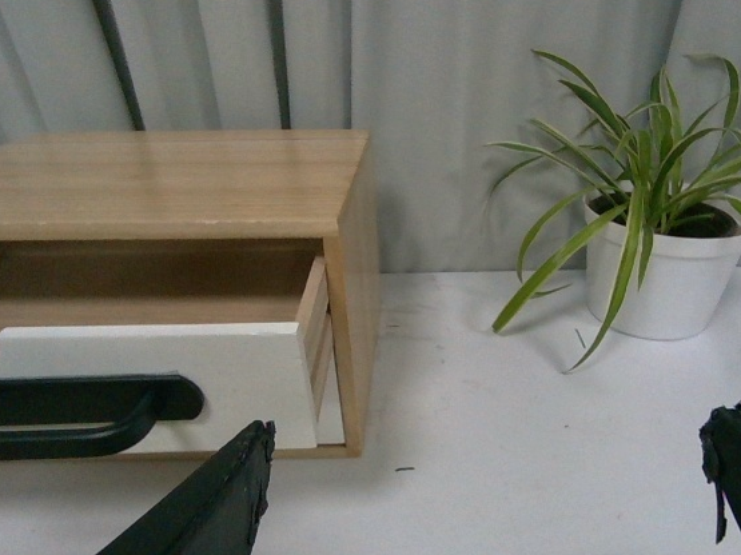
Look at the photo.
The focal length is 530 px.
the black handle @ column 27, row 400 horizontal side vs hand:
Left
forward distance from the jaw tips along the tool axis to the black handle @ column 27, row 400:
0.124 m
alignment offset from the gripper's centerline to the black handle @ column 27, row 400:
0.203 m to the left / 0.100 m down
